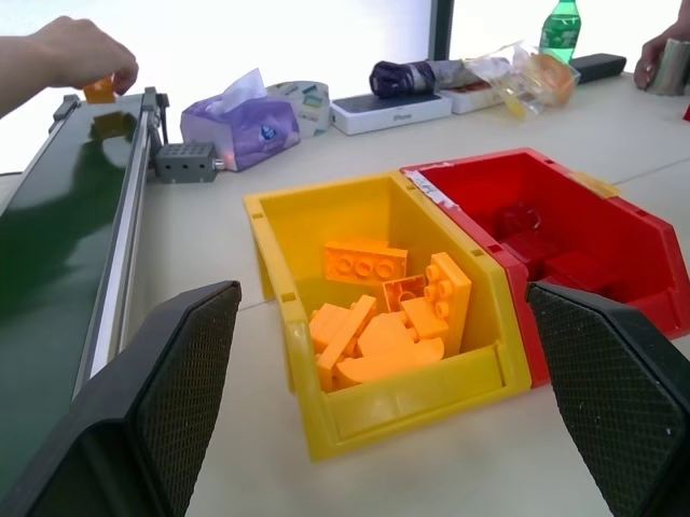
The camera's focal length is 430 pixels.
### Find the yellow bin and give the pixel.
(283, 221)

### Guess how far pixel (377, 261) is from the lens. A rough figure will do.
12 in

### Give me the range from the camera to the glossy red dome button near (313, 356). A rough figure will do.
No glossy red dome button visible

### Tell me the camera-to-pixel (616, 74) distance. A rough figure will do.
32 in

